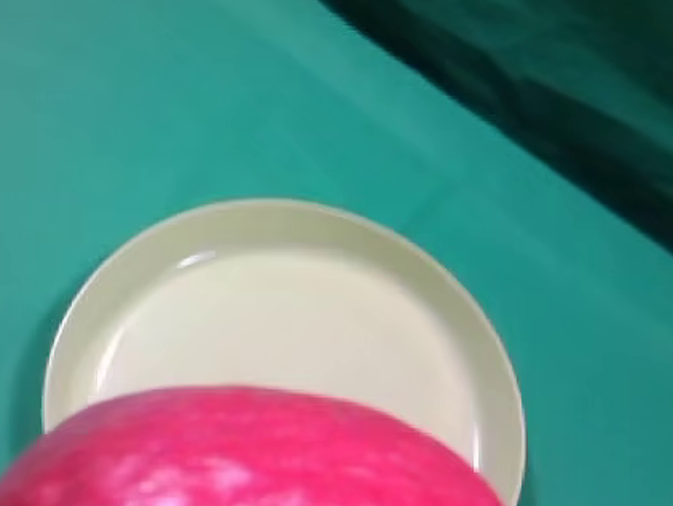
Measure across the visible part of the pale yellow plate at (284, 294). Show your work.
Actual span ≈ 17.6 cm
Edges: (76, 297), (514, 377)
Span in pixels = sqrt((514 - 76)^2 + (377 - 297)^2) = 445 px
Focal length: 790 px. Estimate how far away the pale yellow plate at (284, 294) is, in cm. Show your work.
Depth = focal length * actual span / span in pixels = 790 * 17.6 / 445 = 31.2 cm
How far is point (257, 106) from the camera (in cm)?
40.4
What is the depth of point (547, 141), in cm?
43.0
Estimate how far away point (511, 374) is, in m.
0.313
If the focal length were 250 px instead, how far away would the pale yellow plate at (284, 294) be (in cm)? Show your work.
Depth = focal length * actual span / span in pixels = 250 * 17.6 / 445 = 9.9 cm
